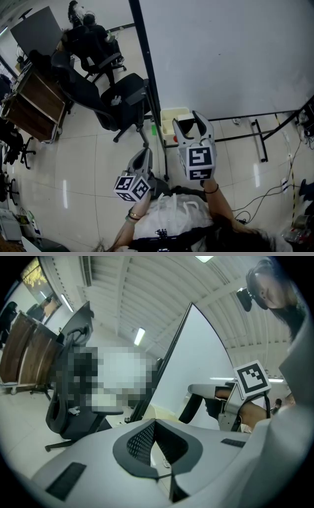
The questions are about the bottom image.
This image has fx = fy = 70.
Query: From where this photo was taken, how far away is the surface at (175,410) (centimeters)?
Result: Looks like 41 cm.
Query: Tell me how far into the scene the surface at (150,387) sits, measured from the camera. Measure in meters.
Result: About 0.38 m from the camera.
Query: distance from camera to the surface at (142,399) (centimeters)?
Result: It's about 37 cm away.
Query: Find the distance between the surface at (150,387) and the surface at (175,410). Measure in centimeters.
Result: It comes to 20 cm.
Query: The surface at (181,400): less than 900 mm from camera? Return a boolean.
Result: true
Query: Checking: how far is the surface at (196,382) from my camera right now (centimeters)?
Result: Roughly 44 cm.
